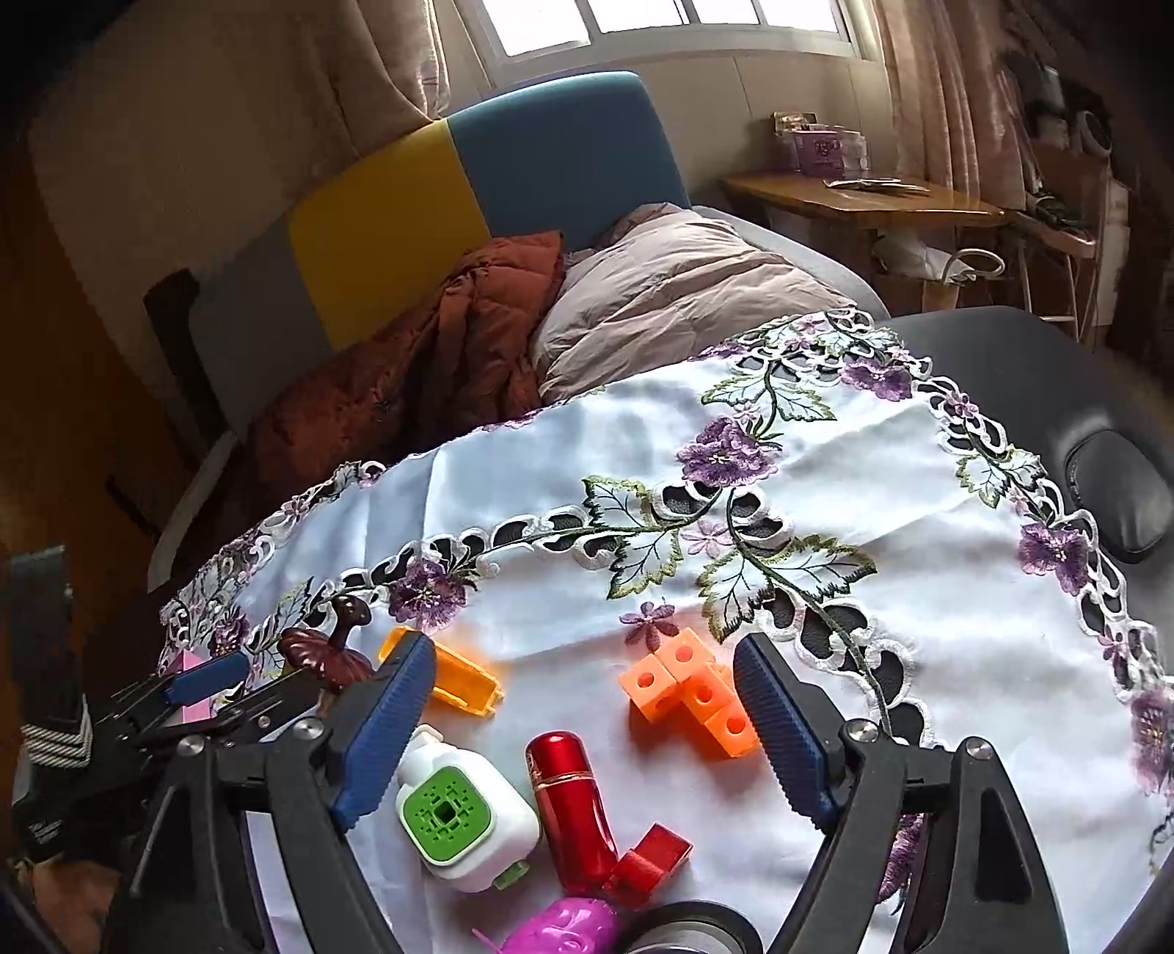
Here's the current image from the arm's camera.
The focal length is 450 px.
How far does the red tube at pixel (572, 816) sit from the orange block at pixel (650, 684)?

Around 6.7 centimetres

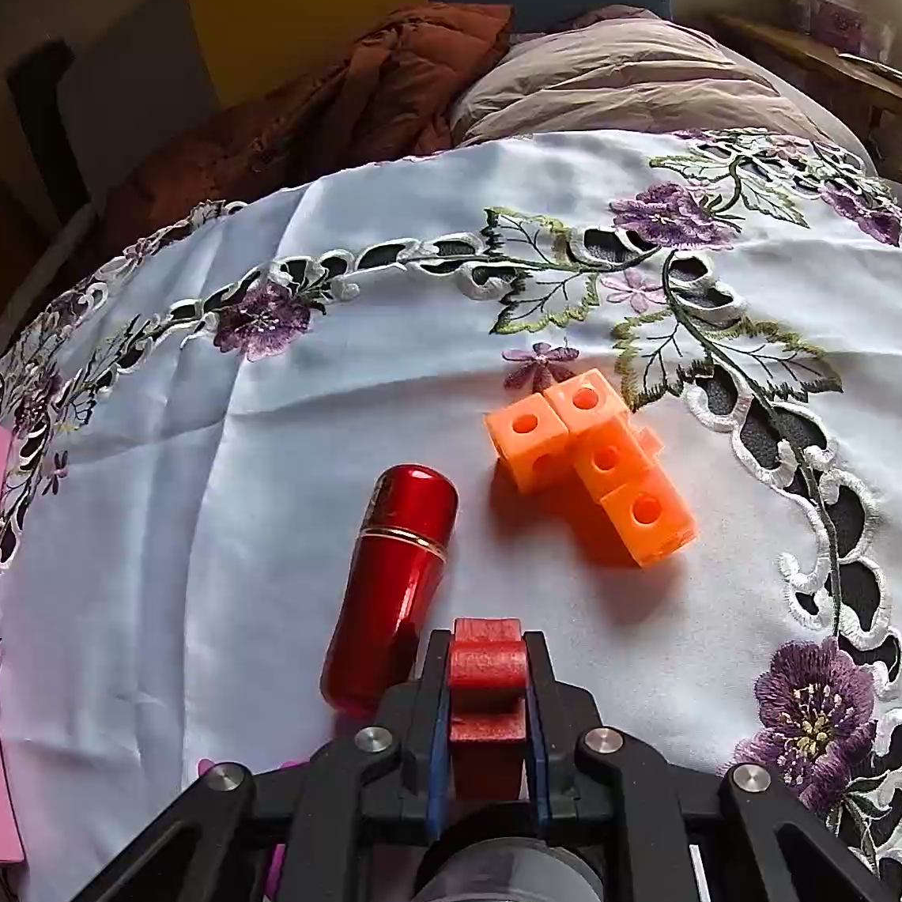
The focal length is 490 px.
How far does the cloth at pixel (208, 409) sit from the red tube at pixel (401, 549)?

Around 13.3 centimetres

